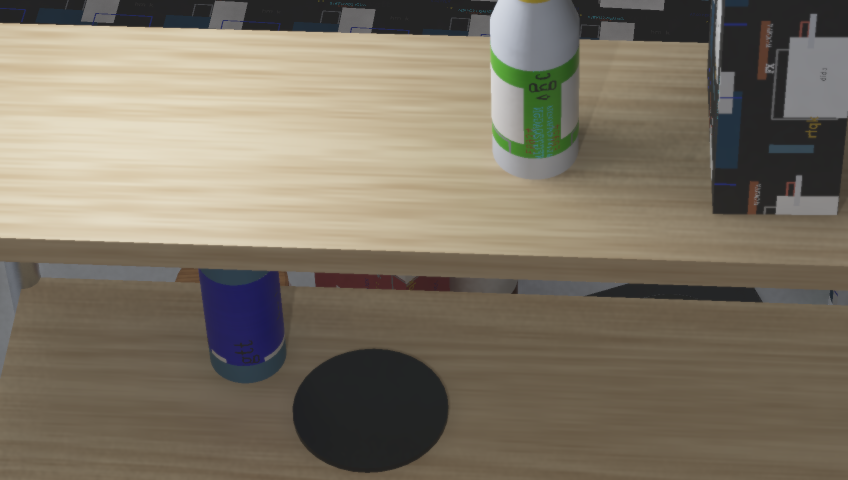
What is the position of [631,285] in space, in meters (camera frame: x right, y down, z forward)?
(0.142, 0.031, 1.954)

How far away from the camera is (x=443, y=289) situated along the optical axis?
1.81 meters

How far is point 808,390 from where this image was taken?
63.33 inches

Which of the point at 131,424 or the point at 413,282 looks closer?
the point at 131,424

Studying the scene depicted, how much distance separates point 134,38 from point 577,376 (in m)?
0.32

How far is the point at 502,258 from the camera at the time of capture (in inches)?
55.64

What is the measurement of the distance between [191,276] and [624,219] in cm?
49.2

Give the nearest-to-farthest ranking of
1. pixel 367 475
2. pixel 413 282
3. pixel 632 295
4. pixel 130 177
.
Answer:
pixel 130 177
pixel 367 475
pixel 413 282
pixel 632 295

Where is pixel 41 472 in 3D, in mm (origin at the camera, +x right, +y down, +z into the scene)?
(-212, 129, 1586)

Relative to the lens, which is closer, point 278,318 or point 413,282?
point 278,318

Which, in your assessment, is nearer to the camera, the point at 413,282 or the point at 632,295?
the point at 413,282

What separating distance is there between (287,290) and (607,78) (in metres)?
0.28

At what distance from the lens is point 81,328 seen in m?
1.66

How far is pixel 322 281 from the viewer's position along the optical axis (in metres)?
1.84

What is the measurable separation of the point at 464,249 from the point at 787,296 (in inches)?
23.09

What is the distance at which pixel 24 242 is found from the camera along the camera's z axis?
1.43 m

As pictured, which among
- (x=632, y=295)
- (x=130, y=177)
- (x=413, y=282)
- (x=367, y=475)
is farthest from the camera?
(x=632, y=295)

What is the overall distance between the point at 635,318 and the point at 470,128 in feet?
0.74

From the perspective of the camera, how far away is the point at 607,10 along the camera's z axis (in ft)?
11.37

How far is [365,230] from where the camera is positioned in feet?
4.68

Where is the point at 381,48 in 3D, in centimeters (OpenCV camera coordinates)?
(-2.3, -10.2, 151.7)

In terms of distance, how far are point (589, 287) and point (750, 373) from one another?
356mm

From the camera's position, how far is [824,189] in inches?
55.46
